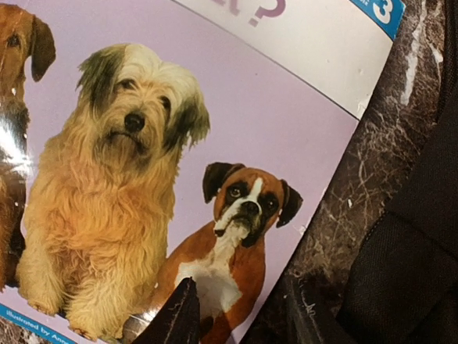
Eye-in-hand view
lateral offset of the cover @ column 157, row 125 from the gripper fingers, in cm?
2.8 left

What's the image-vertical offset of the cover @ column 157, row 125 from the gripper's line in the wrist camera, in cm?
6.0 up

How far must I push the gripper forward so the fingertips line up with the cover @ column 157, row 125, in cm? Leave out the unit.
1.7

